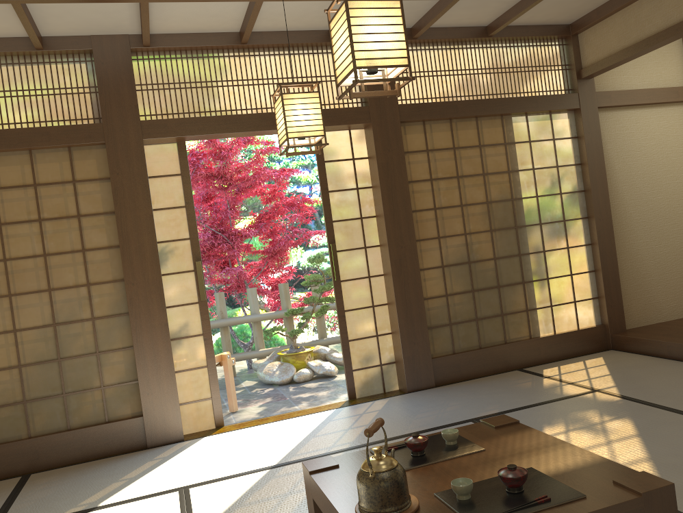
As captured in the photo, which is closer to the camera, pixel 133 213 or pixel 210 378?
pixel 133 213

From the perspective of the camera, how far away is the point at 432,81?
522cm

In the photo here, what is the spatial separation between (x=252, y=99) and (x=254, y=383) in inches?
130

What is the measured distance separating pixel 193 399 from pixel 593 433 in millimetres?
2849

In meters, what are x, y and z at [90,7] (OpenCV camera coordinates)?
(-1.61, -1.60, 3.91)

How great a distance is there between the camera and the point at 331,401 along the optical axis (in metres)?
5.45

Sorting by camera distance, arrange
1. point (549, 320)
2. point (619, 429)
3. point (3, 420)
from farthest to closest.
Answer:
1. point (549, 320)
2. point (3, 420)
3. point (619, 429)

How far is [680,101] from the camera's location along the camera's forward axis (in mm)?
5883

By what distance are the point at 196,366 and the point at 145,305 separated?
2.13 ft

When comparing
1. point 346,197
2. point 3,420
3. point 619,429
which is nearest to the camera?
point 619,429

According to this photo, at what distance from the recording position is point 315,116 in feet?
10.9

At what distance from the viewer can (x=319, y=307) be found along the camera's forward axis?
24.7ft

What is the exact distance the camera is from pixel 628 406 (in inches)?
152

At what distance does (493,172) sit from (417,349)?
171 cm

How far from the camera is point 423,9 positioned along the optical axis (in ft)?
15.4

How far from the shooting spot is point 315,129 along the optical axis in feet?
10.8

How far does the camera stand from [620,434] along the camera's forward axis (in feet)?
11.1

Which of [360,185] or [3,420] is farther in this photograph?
[360,185]

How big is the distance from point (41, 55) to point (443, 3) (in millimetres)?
2940

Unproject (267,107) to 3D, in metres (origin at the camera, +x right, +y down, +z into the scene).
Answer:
(-0.59, -1.17, 4.79)

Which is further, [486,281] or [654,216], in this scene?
[654,216]

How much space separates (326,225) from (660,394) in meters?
2.71

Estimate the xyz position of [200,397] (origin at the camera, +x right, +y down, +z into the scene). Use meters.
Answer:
(-1.09, 1.09, 4.69)
